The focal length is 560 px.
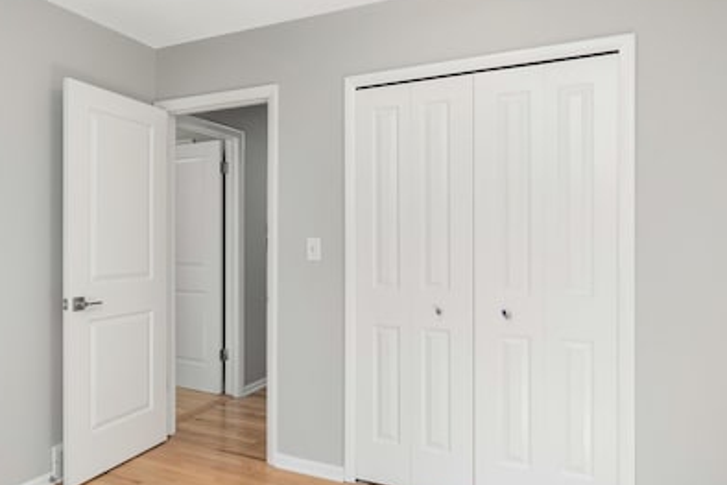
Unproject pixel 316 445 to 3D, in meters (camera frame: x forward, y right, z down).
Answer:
(2.93, -0.26, 1.08)

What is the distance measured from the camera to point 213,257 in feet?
14.3

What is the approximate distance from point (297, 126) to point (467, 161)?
36.6 inches

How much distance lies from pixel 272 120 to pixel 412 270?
112 centimetres

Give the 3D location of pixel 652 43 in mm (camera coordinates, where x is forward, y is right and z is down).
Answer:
(2406, 1146, -802)

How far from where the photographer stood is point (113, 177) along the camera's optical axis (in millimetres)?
2848

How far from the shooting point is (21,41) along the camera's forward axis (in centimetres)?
251

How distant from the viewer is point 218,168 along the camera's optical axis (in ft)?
14.3

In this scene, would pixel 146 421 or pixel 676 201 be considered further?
pixel 146 421

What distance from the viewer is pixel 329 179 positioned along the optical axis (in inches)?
115

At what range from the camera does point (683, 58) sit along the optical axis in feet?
7.76

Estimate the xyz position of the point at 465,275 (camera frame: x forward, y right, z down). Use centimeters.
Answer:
(265, 46, 15)

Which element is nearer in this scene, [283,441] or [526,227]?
[526,227]

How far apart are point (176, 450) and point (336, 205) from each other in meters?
1.75

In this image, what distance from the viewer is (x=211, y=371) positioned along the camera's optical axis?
443cm

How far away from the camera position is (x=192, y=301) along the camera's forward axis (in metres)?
4.45

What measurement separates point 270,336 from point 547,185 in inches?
62.6

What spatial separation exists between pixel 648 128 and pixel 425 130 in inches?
35.8

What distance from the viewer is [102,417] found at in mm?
2774

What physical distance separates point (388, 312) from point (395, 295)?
9 cm
